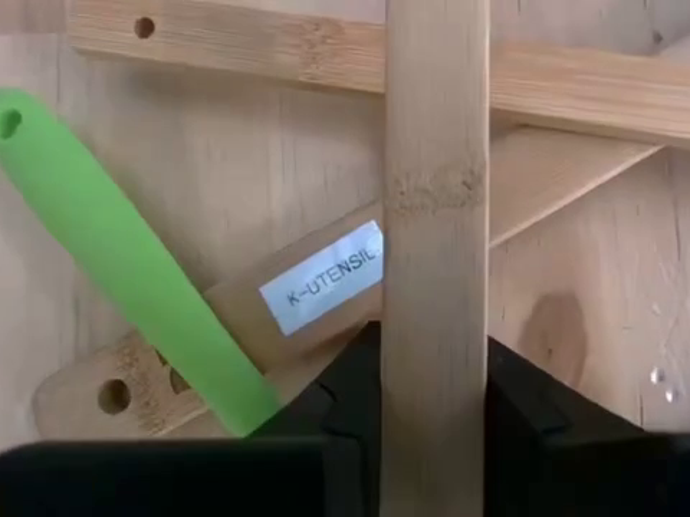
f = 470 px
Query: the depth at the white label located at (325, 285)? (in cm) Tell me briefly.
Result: The range from the camera to the white label located at (325, 285) is 10.5 cm.
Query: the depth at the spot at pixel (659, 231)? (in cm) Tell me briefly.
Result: The range from the camera to the spot at pixel (659, 231) is 11.1 cm.
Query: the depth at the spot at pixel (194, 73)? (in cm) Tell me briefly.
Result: The range from the camera to the spot at pixel (194, 73) is 12.1 cm.
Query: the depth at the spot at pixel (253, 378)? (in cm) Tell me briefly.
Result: The range from the camera to the spot at pixel (253, 378) is 10.1 cm.
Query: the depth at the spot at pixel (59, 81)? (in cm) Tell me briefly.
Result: The range from the camera to the spot at pixel (59, 81) is 12.3 cm.
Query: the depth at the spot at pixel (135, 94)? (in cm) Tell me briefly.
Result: The range from the camera to the spot at pixel (135, 94) is 12.2 cm.
